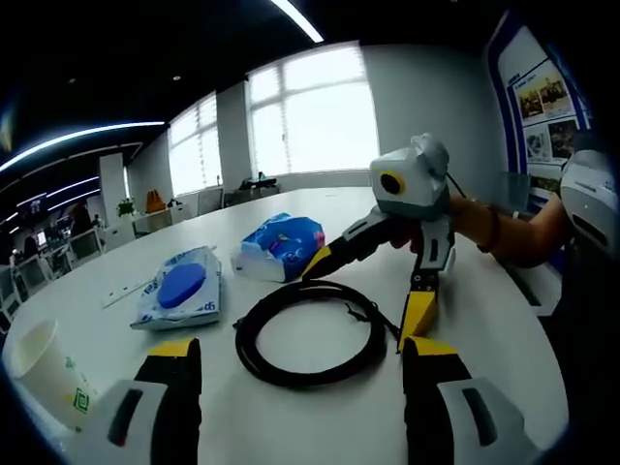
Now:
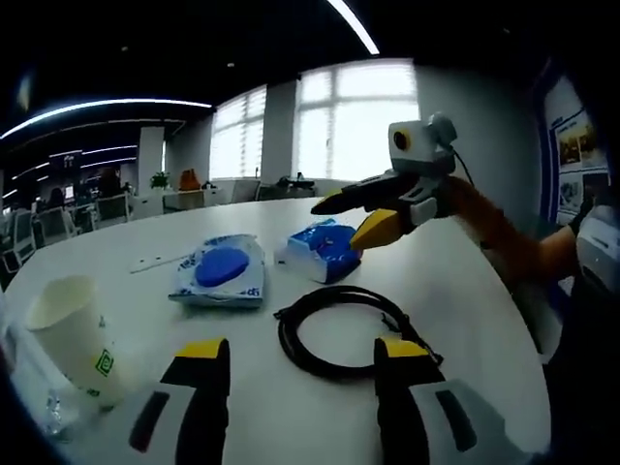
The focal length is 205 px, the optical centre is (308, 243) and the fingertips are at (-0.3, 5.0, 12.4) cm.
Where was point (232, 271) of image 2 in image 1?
[190, 288]
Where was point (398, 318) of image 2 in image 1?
[365, 306]
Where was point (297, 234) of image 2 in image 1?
[249, 237]
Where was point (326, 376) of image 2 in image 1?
[290, 385]
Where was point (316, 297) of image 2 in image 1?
[273, 300]
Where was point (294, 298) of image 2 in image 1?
[250, 305]
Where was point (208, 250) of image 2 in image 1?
[169, 270]
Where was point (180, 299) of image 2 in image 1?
[142, 327]
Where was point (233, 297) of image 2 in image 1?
[189, 316]
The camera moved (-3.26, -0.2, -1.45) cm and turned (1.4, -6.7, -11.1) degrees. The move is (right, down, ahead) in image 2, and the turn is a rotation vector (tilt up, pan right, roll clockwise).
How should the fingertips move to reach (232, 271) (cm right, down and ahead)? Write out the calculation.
Match in image 1: (190, 288)
Lens distortion: too large to triangulate
Depth by eye ≈ 25.2 cm
Right of the camera ≈ -9.8 cm
Down from the camera ≈ 3.7 cm
From the fingertips = (right, down, depth) - fingertips = (-9.8, 3.7, 25.2) - (-0.3, 5.0, 12.4) = (-9.5, -1.3, 12.8) cm
Between the fingers? no
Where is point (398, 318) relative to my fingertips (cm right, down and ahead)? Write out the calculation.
Match in image 1: (365, 306)
Lens distortion: too large to triangulate
Depth by eye ≈ 18.4 cm
Right of the camera ≈ 9.2 cm
Down from the camera ≈ 7.6 cm
From the fingertips = (right, down, depth) - fingertips = (9.2, 7.6, 18.4) - (-0.3, 5.0, 12.4) = (9.5, 2.6, 6.0) cm
Between the fingers? no
